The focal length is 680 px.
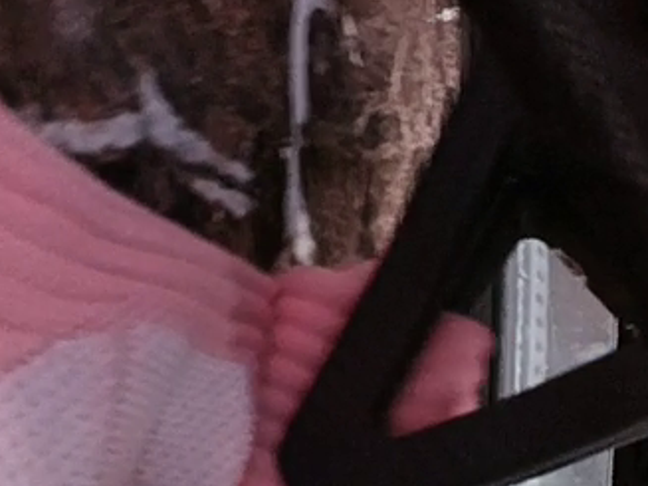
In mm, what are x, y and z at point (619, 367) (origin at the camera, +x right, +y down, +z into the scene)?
(36, 15, 77)

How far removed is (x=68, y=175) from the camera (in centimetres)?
7.1

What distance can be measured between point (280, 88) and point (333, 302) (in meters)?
0.048

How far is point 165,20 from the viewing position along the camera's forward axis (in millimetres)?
98

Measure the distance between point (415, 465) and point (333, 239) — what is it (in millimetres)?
66

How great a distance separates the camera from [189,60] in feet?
0.339

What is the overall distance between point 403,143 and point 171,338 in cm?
11.4

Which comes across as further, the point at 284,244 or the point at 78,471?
the point at 284,244

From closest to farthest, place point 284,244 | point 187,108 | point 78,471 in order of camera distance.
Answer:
1. point 78,471
2. point 187,108
3. point 284,244

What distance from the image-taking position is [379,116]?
0.167 metres

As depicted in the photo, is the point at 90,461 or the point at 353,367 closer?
the point at 90,461

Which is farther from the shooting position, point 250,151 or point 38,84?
point 250,151

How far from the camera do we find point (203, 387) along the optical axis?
3.30 inches

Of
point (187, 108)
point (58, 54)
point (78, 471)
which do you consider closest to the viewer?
point (78, 471)

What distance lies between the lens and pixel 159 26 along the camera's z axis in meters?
0.097

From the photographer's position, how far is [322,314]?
9.9 centimetres

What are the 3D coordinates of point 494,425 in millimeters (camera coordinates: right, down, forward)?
(22, 23, 82)

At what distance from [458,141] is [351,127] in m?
0.061

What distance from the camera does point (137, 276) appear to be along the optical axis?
7.6cm

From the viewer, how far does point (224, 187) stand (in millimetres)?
111

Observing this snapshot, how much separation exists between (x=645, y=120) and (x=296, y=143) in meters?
0.069

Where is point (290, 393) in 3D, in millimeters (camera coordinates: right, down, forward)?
(-5, 21, 95)

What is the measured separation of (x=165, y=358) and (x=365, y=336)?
2.9 cm
